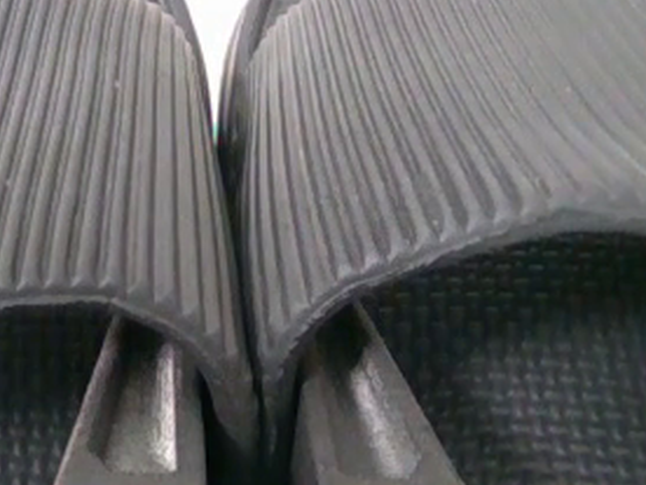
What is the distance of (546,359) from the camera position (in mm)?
108

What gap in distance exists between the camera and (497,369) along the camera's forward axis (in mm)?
106

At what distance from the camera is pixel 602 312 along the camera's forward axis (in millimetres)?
114

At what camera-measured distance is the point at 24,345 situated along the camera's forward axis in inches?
3.58

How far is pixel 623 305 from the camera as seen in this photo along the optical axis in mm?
115
